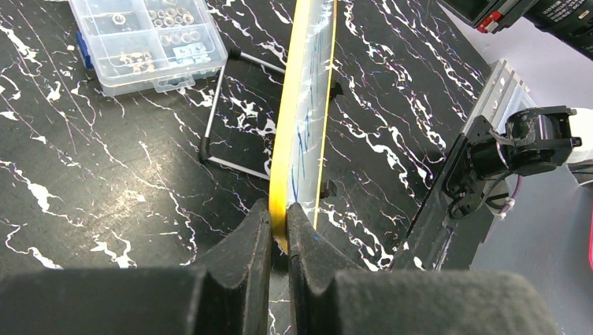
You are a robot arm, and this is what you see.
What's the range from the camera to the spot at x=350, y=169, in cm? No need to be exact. 47
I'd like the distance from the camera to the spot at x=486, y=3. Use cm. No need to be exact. 30
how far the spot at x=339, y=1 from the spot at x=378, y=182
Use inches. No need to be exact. 12
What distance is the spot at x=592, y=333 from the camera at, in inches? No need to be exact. 25
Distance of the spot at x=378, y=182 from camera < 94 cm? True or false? true
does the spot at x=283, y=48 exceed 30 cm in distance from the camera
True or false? true
